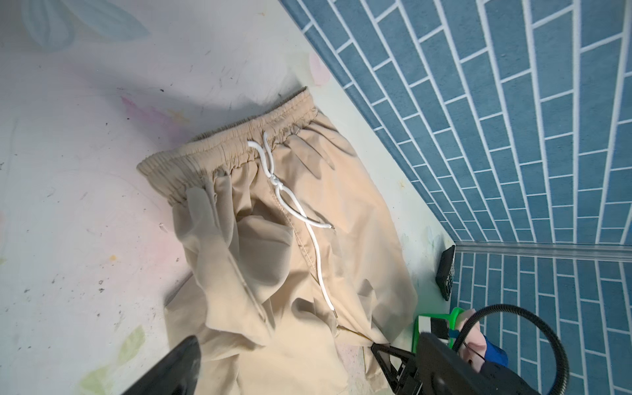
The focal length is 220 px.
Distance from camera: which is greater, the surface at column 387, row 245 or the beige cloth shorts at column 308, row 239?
That's the surface at column 387, row 245.
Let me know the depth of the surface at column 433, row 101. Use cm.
About 42.0cm from the camera.
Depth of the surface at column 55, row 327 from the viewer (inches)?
7.0in from the camera.
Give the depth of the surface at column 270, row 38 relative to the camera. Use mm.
Estimated at 336mm.
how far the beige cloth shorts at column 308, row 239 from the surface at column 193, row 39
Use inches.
About 10.9in, straight-line.
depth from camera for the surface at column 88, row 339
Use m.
Estimated at 0.191m.
